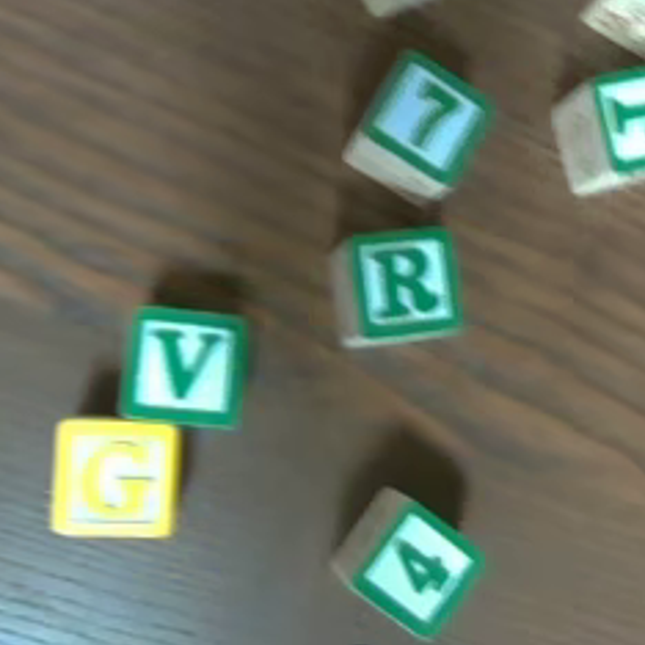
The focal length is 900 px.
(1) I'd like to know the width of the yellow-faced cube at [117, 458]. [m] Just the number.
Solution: 0.032
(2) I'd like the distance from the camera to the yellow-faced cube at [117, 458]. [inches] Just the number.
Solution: 9.3
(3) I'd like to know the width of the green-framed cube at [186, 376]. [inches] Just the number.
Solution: 1.3
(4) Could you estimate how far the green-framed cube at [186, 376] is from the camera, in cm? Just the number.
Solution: 24.0
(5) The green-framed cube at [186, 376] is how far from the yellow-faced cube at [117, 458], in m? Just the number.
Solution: 0.028
